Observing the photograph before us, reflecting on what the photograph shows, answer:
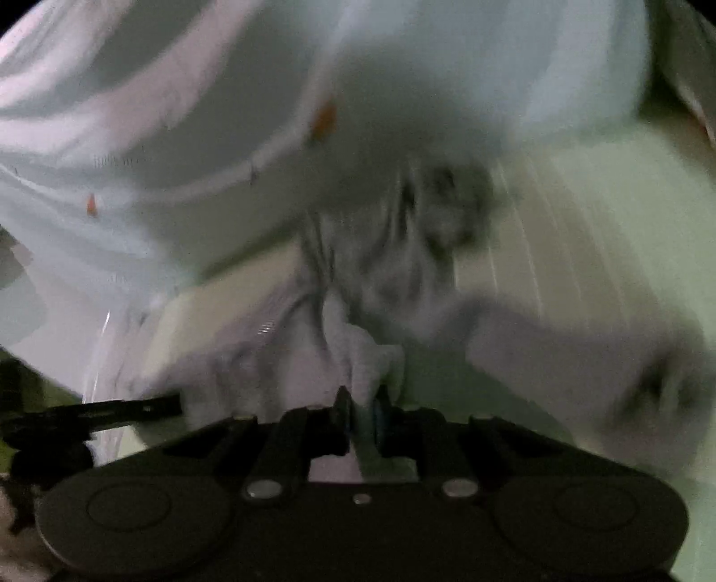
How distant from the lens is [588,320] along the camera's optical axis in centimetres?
24.4

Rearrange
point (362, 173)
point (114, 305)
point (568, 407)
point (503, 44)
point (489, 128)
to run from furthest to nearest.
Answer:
1. point (114, 305)
2. point (362, 173)
3. point (489, 128)
4. point (503, 44)
5. point (568, 407)

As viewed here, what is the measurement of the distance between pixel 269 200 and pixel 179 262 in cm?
30.5

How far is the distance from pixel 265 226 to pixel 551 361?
1.577 feet

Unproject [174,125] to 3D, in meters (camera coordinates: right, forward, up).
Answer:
(-0.249, 0.337, 0.245)

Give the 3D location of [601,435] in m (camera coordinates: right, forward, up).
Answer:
(0.166, 0.177, -0.087)

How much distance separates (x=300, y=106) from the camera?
0.335m

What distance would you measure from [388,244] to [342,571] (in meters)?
0.377

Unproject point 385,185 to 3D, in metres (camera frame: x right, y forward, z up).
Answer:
(0.032, 0.455, 0.180)

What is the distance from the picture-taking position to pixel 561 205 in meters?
0.317

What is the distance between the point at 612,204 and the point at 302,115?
0.372 metres

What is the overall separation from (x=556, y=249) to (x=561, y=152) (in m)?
0.173

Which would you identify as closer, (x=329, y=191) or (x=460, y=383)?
(x=460, y=383)

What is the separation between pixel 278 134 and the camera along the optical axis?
36.9cm

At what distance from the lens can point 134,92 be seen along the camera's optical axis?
0.289 m

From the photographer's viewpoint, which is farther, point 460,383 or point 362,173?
point 362,173

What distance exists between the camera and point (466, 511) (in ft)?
0.159

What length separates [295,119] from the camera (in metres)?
0.350

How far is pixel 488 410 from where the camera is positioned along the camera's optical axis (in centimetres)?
23.3

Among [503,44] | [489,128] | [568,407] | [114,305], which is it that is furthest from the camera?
[114,305]

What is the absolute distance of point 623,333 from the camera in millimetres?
219

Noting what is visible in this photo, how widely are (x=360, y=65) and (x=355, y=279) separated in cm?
25.1

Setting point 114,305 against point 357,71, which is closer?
point 357,71
